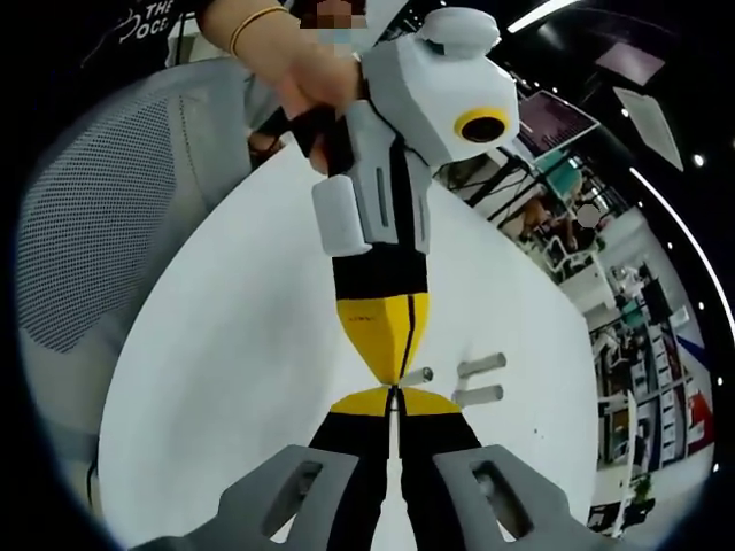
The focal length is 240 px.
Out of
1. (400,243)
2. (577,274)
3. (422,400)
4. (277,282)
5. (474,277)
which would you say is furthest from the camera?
(577,274)

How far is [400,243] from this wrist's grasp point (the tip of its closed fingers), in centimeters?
8.1

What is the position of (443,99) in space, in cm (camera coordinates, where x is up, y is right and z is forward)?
(7.5, 2.5, 7.8)

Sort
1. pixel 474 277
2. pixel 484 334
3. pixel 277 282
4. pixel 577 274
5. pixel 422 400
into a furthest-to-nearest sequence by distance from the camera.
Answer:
pixel 577 274 → pixel 474 277 → pixel 484 334 → pixel 277 282 → pixel 422 400

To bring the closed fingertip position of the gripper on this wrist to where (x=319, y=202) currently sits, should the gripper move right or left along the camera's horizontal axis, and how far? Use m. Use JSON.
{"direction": "left", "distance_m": 0.029}

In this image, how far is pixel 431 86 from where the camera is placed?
7.2cm

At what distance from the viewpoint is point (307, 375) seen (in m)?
0.202

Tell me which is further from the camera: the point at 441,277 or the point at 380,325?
the point at 441,277

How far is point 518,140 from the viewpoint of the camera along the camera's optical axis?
519 millimetres

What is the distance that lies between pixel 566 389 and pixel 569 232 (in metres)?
1.976

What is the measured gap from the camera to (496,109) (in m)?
0.081

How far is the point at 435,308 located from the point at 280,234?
0.219 metres

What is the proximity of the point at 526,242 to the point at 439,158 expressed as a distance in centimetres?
255.8

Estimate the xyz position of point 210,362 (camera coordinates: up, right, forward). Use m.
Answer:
(-0.070, -0.147, 0.161)

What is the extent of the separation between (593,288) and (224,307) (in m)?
3.530

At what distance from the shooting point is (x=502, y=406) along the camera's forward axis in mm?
305

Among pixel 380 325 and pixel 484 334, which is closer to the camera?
pixel 380 325

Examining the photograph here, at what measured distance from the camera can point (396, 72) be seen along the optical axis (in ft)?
0.236

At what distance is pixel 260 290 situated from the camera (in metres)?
0.215

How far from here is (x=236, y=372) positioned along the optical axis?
17.0 centimetres

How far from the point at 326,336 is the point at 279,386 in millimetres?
68

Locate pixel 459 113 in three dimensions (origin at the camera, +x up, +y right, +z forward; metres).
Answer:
(0.074, 0.034, 0.086)

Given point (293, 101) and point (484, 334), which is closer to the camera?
point (293, 101)

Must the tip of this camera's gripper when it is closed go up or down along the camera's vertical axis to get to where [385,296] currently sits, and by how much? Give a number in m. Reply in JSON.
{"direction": "up", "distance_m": 0.055}

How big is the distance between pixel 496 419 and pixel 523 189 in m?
1.729

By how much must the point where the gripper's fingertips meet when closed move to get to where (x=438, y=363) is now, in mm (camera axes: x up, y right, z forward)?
(-41, 64, 159)

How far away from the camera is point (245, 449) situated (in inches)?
5.52
